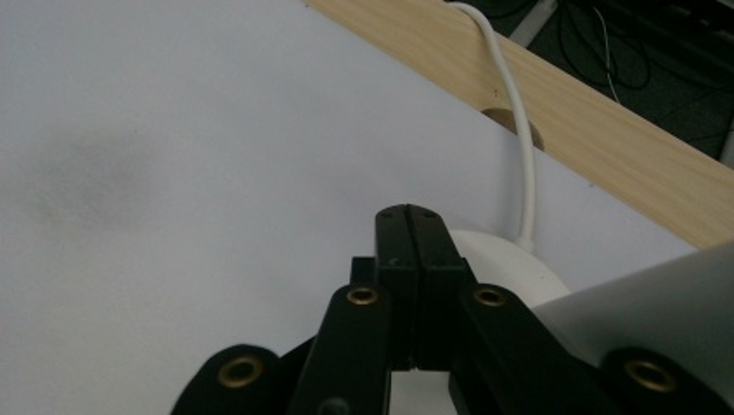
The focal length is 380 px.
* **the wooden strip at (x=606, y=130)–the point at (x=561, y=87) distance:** 0.04 m
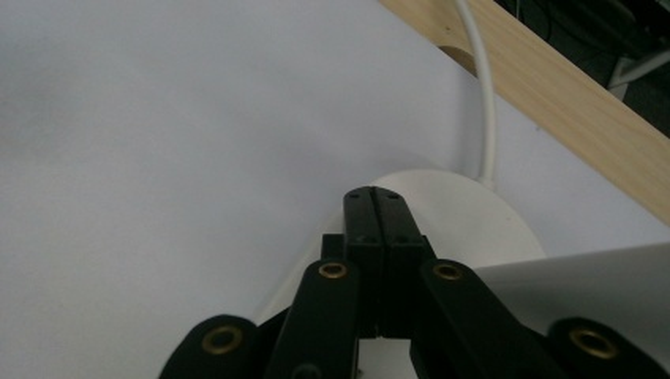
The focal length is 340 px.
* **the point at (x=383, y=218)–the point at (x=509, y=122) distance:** 0.15 m
